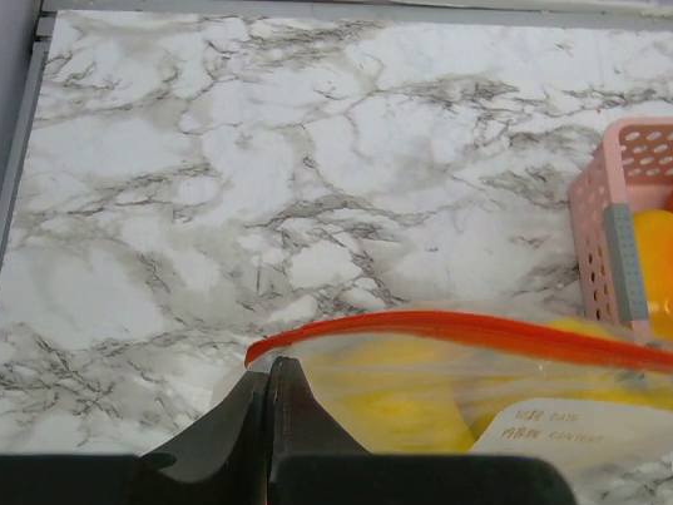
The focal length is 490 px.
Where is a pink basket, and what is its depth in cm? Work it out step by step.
Pixel: (646, 156)
Endpoints: (593, 317), (649, 118)
Size in pixels = sqrt((649 - 593)^2 + (317 - 118)^2) = 207 px
Real size ≈ 14.4 cm
Distance = focal length * real size / size in pixels = 490 * 14.4 / 207 = 34.1 cm
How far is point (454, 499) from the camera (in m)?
0.03
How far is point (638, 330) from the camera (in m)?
0.30
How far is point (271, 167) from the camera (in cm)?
42.3
